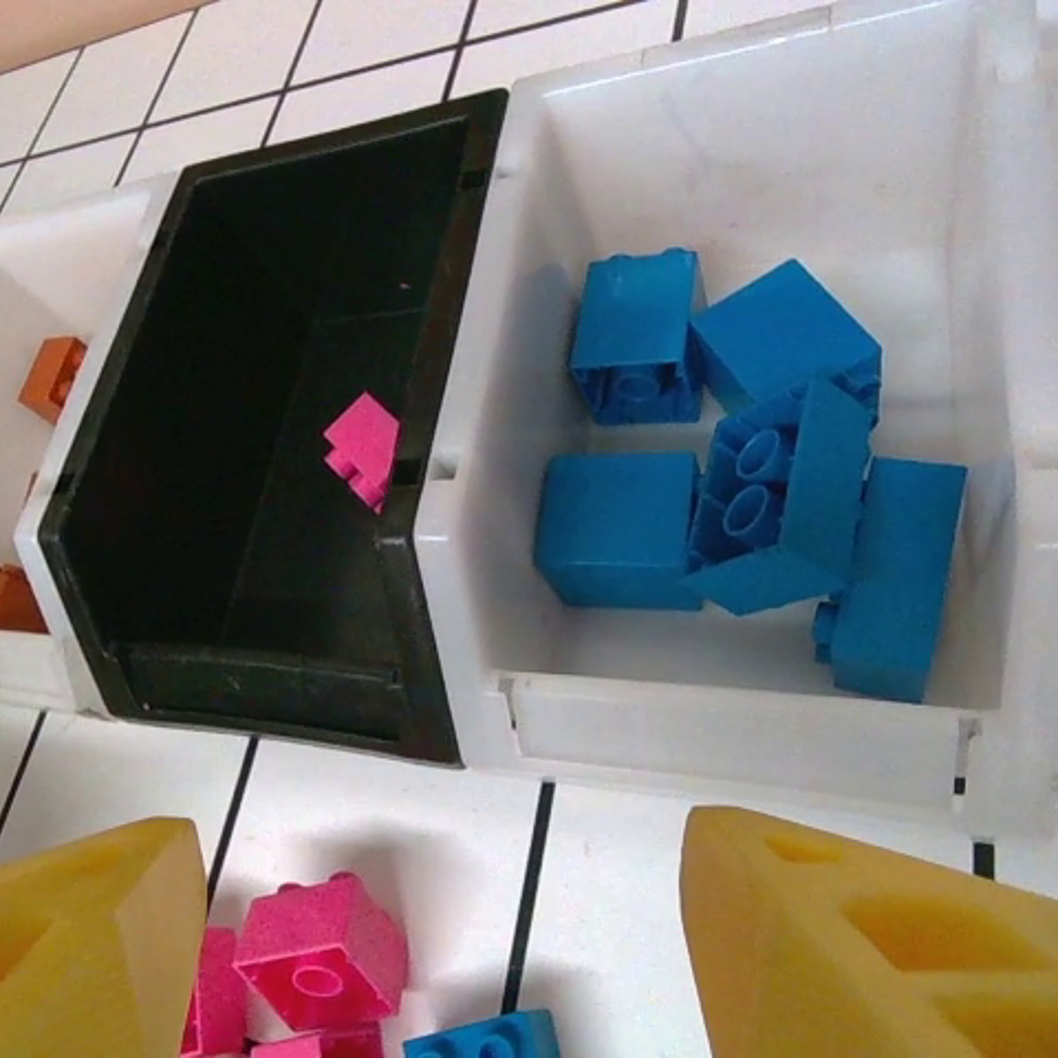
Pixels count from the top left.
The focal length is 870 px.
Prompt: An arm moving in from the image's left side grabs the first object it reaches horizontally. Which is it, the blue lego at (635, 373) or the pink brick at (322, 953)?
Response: the pink brick

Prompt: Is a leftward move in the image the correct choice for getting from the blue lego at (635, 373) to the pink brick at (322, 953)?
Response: yes

